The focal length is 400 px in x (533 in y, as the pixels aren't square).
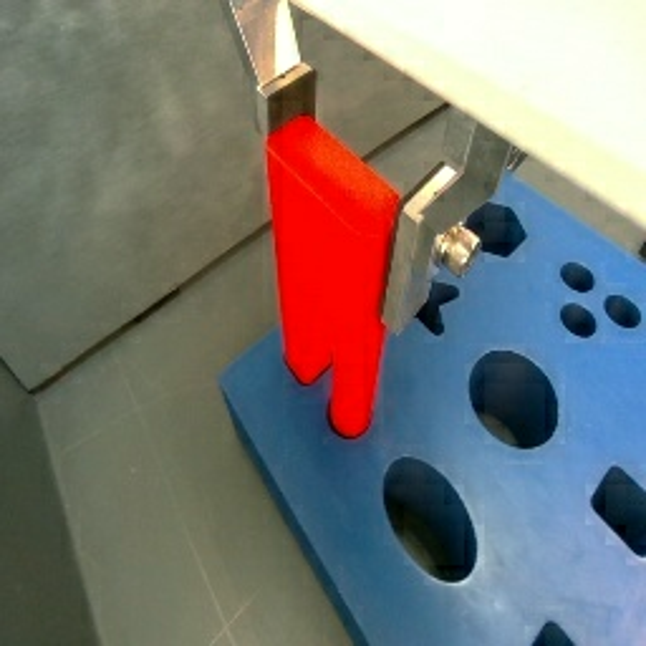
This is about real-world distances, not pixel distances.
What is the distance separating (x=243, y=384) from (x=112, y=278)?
0.14 m

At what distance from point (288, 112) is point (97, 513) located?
204mm

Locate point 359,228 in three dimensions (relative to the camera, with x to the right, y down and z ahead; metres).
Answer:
(0.014, -0.023, 0.123)

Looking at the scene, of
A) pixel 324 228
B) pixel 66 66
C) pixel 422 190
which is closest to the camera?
pixel 422 190

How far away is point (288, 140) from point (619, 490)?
189mm

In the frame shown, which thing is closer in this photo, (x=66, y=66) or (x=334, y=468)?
(x=334, y=468)

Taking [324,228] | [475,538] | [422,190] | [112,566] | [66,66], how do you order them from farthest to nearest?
1. [66,66]
2. [112,566]
3. [475,538]
4. [324,228]
5. [422,190]

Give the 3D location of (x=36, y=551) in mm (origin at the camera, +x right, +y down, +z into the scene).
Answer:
(-141, 86, 198)

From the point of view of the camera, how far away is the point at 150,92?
11.57 inches

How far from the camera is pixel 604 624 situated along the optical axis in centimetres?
14.9

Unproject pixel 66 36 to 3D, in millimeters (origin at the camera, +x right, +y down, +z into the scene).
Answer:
(-172, -150, 271)

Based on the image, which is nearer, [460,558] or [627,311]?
[460,558]

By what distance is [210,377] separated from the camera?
27.2 centimetres

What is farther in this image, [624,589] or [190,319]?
[190,319]

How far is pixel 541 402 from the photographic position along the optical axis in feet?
0.68

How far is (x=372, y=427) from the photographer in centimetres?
19.3

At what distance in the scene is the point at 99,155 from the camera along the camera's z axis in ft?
0.92

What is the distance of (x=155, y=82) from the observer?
29.5 centimetres

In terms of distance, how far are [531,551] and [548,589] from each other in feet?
0.04

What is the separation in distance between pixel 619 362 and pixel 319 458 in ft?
0.53

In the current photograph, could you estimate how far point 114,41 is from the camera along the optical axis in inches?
11.14

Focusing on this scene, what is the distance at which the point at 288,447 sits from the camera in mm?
191

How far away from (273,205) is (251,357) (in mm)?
82
